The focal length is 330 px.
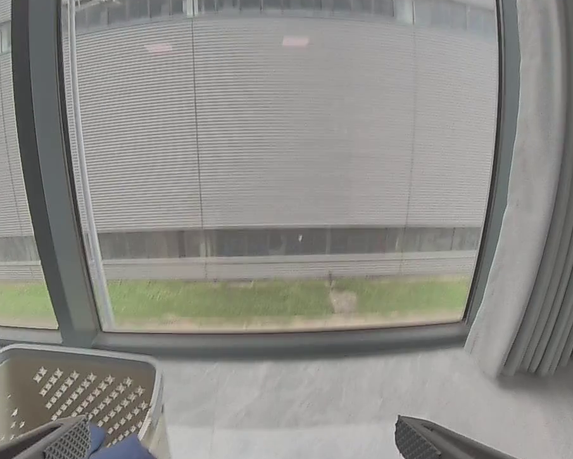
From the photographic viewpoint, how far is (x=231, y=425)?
2.581 feet

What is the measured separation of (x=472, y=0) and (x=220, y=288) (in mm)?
1287

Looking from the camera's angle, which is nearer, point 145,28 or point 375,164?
point 145,28

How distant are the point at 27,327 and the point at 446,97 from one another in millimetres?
1747

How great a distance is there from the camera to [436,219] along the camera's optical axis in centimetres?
111.8

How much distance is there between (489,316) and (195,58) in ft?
3.920

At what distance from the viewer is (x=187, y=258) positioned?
1.040 meters

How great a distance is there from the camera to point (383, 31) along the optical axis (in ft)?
3.003

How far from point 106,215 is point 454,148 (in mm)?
1165

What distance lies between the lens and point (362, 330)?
1184mm

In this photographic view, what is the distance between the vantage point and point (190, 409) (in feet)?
2.713

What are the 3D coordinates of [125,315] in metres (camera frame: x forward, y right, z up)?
(1.070, -0.579, -0.309)

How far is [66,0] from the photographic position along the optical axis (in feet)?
2.456

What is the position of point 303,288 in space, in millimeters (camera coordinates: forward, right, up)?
(1127, 61, -203)

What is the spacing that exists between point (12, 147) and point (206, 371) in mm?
978

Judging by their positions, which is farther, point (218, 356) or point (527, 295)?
point (218, 356)

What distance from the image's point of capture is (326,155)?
100.5 cm

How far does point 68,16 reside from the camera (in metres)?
0.765

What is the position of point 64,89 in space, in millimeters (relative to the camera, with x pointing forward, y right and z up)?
(827, -660, 446)

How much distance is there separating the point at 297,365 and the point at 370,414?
301 mm
